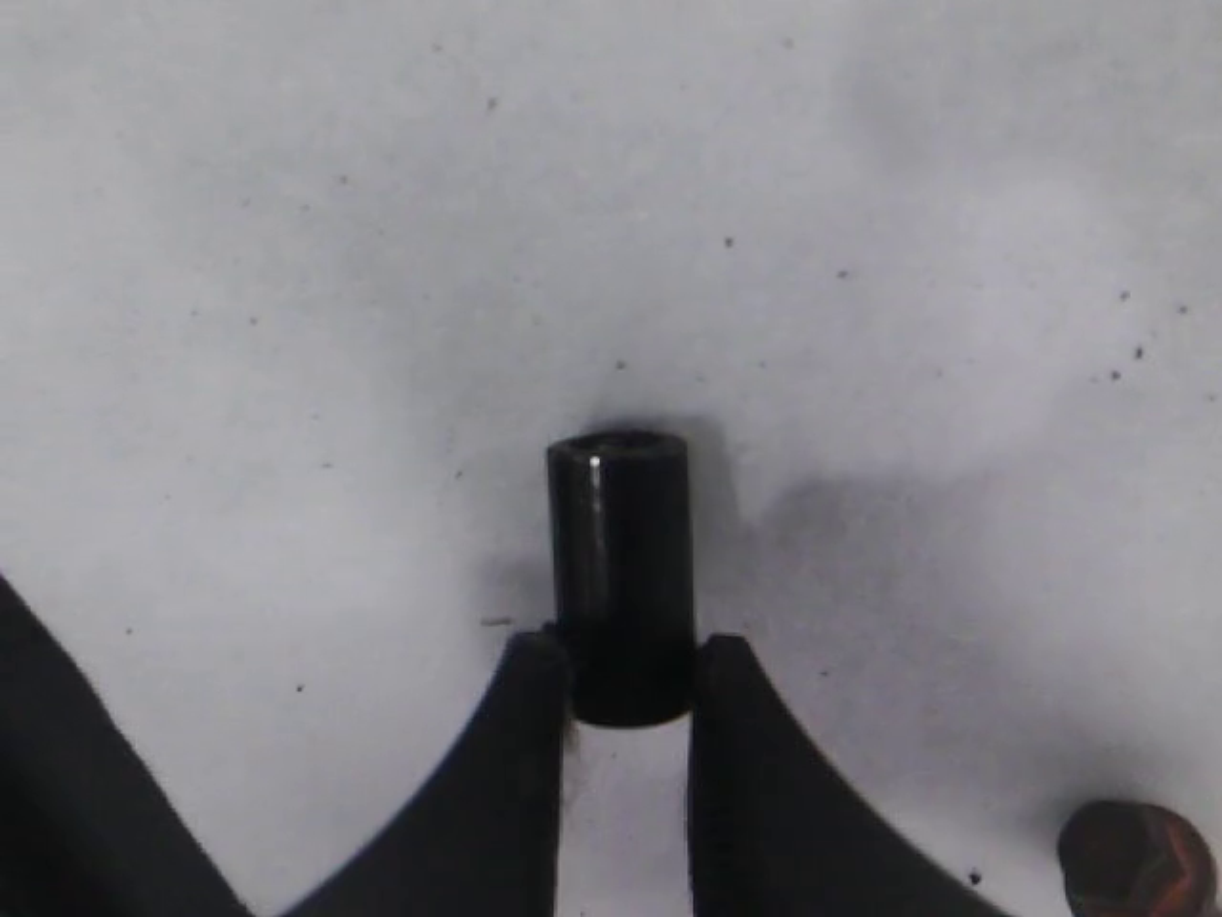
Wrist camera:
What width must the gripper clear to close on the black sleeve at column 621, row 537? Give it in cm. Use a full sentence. A grasp on the black sleeve at column 621, row 537 requires a jaw opening of about 1.7 centimetres.
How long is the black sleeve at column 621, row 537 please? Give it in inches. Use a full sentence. At its longest, the black sleeve at column 621, row 537 measures roughly 1.4 inches.
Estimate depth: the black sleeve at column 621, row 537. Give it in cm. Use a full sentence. The black sleeve at column 621, row 537 lies at roughly 11.1 centimetres from the camera.
